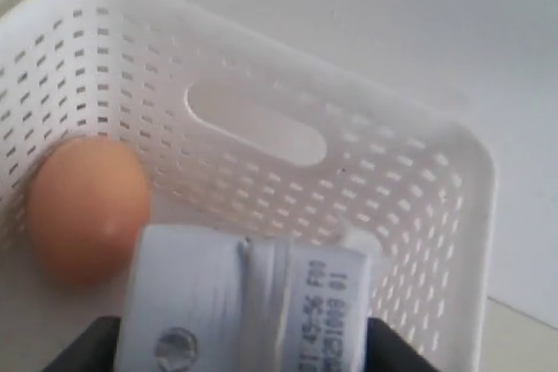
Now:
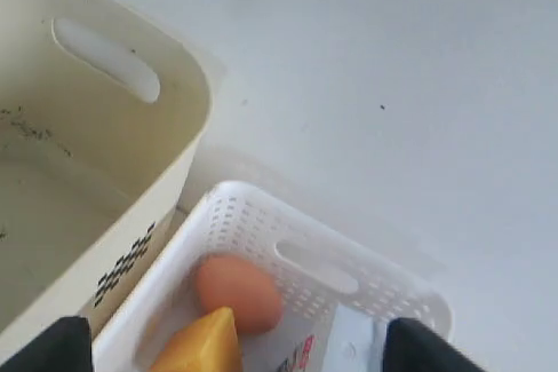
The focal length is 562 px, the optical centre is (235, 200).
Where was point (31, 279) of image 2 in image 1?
out of view
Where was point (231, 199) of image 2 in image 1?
[100, 12]
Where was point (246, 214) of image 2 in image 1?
[130, 42]
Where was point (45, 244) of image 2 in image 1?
out of view
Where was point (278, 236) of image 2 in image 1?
[188, 75]
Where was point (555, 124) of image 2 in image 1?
out of view
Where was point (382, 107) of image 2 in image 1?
out of view
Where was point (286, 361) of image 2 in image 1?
hidden
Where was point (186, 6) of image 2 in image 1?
out of view
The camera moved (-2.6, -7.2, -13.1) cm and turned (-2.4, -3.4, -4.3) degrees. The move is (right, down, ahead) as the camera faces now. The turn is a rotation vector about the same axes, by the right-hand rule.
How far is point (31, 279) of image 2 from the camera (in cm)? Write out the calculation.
In image 1: out of view, so can't triangulate
Depth ≈ 34.7 cm
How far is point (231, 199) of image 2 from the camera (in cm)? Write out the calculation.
In image 1: (100, 12)
Lens distortion: small
With the camera's turn undone = (100, 12) rotated by (2.4, 3.4, 4.3) degrees = (148, -21)
Parallax in y = -21 − 199 = -220 px
Pixels from centre = -21 − 200 = -221 px
Depth = (focal length × move down − pixels from centre × move ahead) ÷ parallax = (562 × (-7.2) − (-221) × (-13.1)) ÷ (-220) = (-4046.4 − 2895.1) ÷ (-220) = -6941.5 ÷ (-220) = 31.6 cm
